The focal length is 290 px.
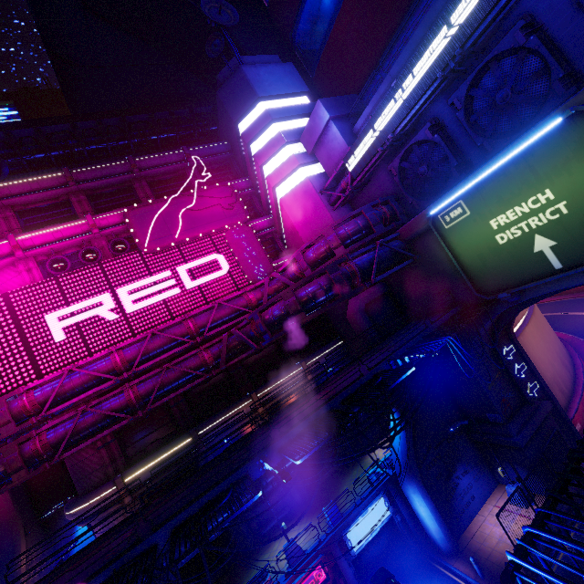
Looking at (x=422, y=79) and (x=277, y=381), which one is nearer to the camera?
(x=422, y=79)

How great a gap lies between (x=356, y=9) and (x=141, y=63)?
4172cm

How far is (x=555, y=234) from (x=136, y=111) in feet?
132

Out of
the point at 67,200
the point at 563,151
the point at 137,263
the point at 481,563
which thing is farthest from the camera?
the point at 67,200

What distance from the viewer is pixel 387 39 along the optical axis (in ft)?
78.3

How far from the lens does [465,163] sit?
17266mm

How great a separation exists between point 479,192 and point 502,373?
13000 millimetres

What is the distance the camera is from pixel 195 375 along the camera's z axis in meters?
20.6

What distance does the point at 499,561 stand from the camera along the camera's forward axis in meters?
15.9

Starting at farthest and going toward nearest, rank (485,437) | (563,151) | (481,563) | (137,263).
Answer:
(137,263) → (485,437) → (481,563) → (563,151)

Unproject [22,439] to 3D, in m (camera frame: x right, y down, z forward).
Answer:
(-14.95, 8.17, 16.19)

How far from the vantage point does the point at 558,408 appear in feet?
66.4

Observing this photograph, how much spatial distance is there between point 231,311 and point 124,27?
147ft

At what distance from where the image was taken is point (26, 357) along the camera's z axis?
61.6ft

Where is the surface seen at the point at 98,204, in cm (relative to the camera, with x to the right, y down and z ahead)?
(-1678, -754, 2527)

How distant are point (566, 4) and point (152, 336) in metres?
27.4

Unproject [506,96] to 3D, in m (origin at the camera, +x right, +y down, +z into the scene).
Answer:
(10.22, -9.31, 13.89)

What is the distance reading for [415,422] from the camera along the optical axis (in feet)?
65.1

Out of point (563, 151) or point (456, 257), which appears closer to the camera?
point (563, 151)

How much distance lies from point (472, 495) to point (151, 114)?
46.9 metres

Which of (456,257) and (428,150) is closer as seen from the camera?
(456,257)

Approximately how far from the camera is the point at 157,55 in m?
49.2

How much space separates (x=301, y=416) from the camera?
13820 mm
